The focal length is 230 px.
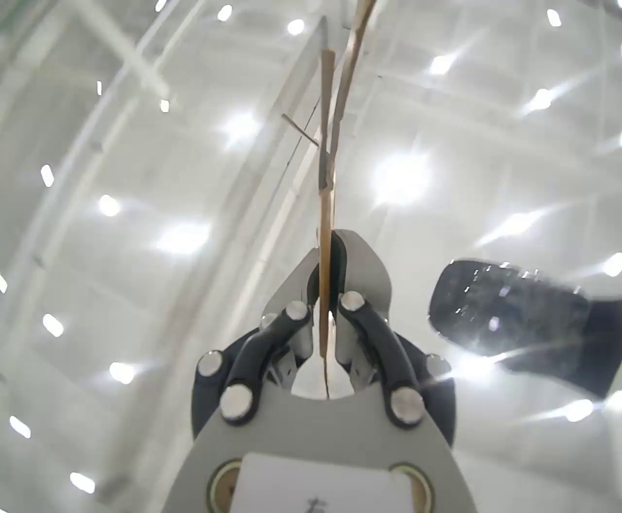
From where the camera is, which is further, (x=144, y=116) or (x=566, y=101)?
(x=144, y=116)

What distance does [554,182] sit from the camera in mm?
2830

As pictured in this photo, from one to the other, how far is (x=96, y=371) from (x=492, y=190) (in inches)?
243.82

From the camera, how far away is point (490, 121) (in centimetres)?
318.5

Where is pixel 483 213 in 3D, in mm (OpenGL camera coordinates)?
(2222, 437, -3133)

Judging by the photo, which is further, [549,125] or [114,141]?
[114,141]

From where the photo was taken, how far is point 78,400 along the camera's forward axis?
3088mm

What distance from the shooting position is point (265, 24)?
151.97 inches

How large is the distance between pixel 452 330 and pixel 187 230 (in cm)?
387.4

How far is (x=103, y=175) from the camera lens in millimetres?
3312

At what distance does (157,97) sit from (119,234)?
2.29 m

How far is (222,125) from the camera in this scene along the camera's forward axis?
372.1cm

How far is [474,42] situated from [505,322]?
4838 millimetres

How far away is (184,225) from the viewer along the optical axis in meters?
3.54

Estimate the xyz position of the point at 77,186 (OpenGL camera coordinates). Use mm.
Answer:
(-3571, 886, -3150)

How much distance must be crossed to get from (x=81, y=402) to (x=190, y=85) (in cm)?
523.5

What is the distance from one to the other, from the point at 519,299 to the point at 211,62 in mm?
5143

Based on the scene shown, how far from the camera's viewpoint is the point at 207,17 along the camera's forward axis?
3760 mm

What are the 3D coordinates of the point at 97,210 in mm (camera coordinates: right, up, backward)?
(-3364, 550, -3302)

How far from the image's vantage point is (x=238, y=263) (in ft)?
11.26
